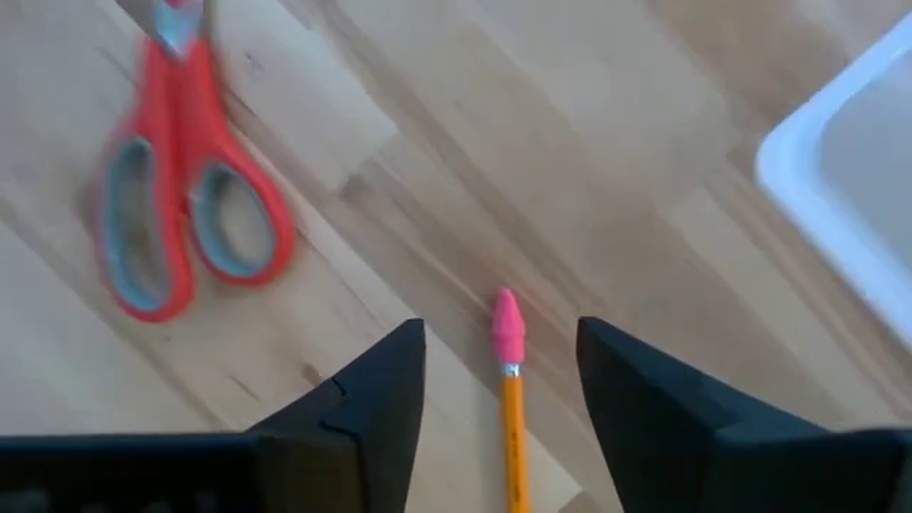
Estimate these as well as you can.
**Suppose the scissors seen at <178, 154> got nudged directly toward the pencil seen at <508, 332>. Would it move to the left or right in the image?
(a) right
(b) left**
a

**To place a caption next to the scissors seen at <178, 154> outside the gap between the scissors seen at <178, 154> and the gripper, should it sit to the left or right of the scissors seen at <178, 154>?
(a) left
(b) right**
a

